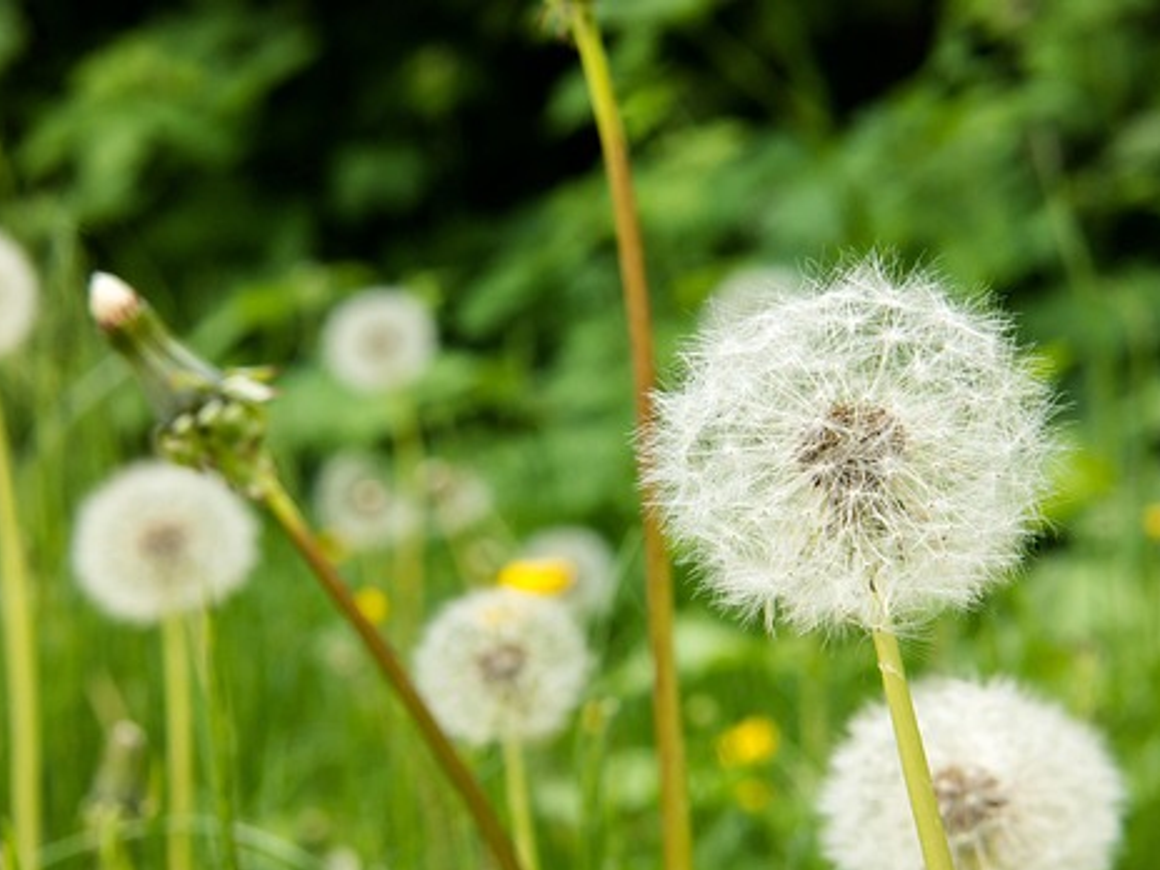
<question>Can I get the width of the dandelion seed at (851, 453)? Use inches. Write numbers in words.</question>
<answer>Two inches</answer>
